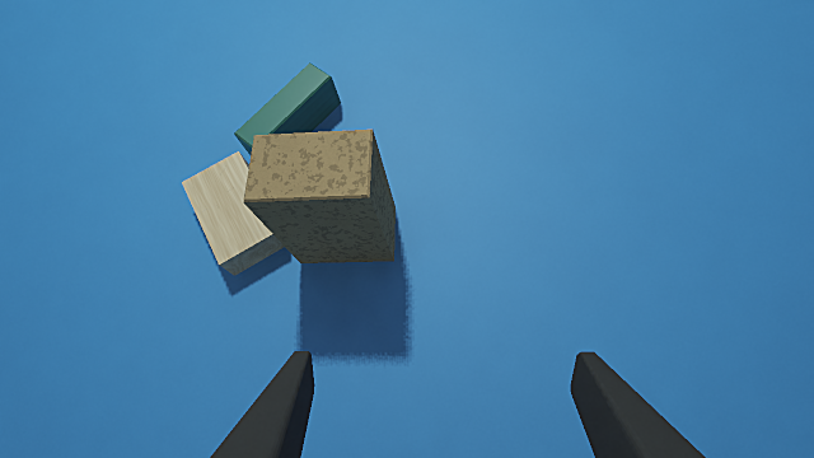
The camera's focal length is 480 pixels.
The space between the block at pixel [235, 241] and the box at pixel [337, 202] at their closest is 0.6 centimetres.
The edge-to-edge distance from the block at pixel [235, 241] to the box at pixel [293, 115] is 0.4 centimetres.
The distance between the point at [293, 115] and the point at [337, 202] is 9.0 centimetres.
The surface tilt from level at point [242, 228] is 0 degrees.
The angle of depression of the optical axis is 66 degrees.
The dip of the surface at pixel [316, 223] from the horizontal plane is 90 degrees.
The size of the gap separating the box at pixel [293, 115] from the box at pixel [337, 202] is 3.1 centimetres.
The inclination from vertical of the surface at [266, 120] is 90 degrees.
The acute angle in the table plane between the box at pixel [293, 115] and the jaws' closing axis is 50 degrees.
